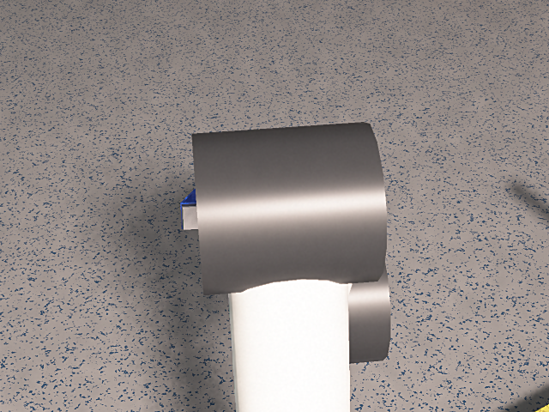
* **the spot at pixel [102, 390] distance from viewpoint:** 87.0 cm
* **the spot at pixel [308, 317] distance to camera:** 42.0 cm
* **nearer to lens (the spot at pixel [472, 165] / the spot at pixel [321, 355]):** the spot at pixel [321, 355]
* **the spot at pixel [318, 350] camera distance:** 42.8 cm
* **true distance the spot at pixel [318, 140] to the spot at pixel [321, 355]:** 9.7 cm
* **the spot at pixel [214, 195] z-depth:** 39.2 cm
